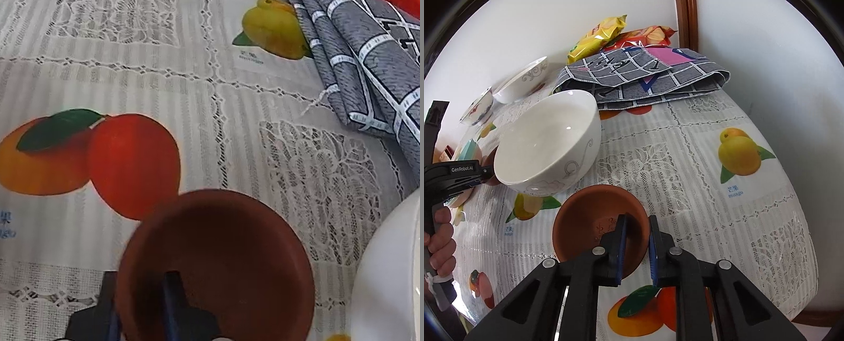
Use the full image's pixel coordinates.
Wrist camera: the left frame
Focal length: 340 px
In this photo, of the fruit-print tablecloth at pixel (118, 31) and the brown bowl at pixel (224, 276), the more distant one is the fruit-print tablecloth.
In this photo, of the folded grey checked cloth at pixel (403, 76) and the spot at pixel (299, 270), the more distant one is the folded grey checked cloth at pixel (403, 76).
In this photo, of the spot at pixel (9, 328) and the spot at pixel (86, 204), the more distant one is the spot at pixel (86, 204).
The picture puts the spot at pixel (54, 292) at a depth of 113 mm.
